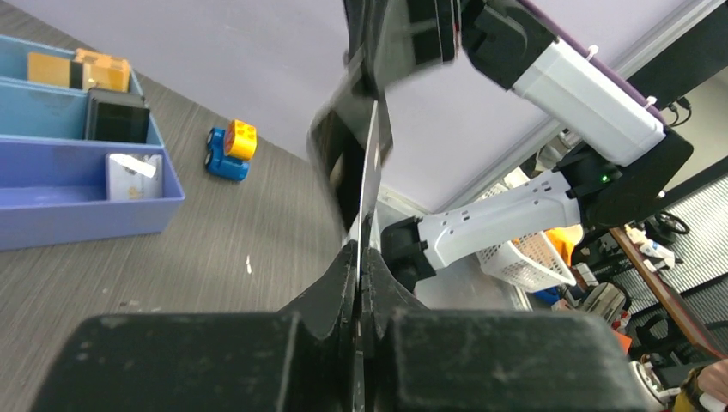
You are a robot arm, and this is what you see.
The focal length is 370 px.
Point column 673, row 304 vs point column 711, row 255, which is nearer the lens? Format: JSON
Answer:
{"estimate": "point column 673, row 304"}
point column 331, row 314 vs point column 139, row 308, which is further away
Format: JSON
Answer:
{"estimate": "point column 139, row 308"}
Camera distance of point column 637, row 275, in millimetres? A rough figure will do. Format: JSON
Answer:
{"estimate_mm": 3133}
